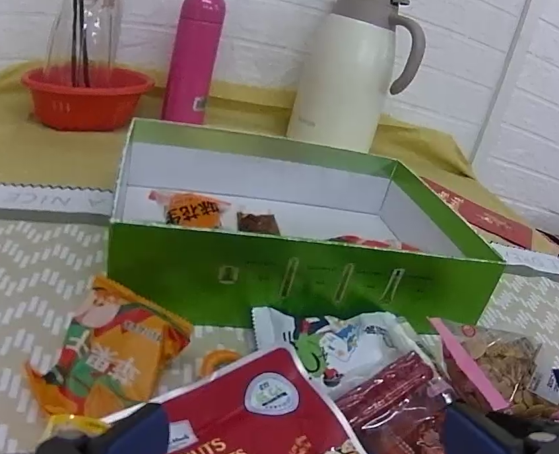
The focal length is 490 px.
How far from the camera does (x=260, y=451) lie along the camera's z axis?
0.21m

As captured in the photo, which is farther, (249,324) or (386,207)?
(386,207)

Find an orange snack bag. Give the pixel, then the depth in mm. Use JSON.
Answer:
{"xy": [108, 354], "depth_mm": 242}

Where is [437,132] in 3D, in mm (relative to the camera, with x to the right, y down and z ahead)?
(285, -178, 860)

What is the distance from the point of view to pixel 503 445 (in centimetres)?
9.9

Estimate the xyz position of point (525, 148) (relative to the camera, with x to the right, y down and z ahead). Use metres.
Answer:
(0.500, -0.174, 0.916)

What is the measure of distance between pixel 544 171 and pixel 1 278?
1012 millimetres

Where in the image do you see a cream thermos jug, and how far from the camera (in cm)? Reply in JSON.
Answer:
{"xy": [359, 70], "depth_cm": 67.6}

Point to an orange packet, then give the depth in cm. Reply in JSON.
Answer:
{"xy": [191, 212], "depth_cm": 35.8}

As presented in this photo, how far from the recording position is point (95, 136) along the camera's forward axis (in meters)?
0.58

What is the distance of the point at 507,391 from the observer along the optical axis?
0.23 metres

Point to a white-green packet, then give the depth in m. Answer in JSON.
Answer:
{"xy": [332, 341], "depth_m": 0.280}

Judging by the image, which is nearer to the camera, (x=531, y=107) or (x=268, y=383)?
(x=268, y=383)

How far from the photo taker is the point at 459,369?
247 mm

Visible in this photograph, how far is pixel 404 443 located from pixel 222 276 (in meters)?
0.14

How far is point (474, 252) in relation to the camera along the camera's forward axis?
378 millimetres

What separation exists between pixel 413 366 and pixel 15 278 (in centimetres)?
26.6

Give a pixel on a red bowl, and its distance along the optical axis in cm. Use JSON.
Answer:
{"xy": [88, 97], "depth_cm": 56.1}

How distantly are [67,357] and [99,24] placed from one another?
0.51 meters

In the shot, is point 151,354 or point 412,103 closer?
point 151,354

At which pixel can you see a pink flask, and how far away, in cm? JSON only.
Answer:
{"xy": [194, 57], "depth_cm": 65.6}

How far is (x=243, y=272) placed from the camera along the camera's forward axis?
296mm

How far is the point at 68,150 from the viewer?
1.722ft
